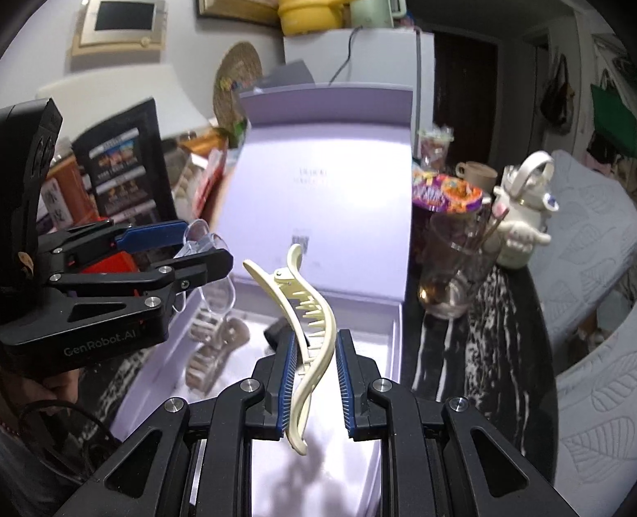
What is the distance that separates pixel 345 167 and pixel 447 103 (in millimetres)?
3539

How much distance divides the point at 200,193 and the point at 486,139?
3.73 m

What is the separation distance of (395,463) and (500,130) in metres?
3.77

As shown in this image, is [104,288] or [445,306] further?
[445,306]

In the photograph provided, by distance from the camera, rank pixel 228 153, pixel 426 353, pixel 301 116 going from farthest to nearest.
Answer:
1. pixel 228 153
2. pixel 301 116
3. pixel 426 353

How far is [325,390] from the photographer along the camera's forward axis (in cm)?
22.0

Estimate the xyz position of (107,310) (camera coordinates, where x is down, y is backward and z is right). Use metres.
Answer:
(0.020, -0.073, -0.084)

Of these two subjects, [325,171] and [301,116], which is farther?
[301,116]

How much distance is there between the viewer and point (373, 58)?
0.61 metres

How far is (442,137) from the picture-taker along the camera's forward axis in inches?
20.26

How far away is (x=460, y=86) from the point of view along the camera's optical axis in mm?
2376

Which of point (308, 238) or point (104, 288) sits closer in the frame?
point (104, 288)

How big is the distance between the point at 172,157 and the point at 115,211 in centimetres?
18.2

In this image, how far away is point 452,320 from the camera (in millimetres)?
275

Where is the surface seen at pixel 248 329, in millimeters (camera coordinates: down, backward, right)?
(83, -280, -81)

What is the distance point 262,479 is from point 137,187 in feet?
1.18

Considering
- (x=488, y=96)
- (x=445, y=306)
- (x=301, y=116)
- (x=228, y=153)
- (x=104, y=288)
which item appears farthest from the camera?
(x=488, y=96)

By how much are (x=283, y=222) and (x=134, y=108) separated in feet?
0.85

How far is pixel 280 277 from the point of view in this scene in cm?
13.2

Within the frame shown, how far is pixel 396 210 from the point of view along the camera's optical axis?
251mm

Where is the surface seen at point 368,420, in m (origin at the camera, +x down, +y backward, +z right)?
(0.049, -0.064, 0.015)

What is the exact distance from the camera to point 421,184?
0.34m

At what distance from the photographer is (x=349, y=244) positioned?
0.828ft
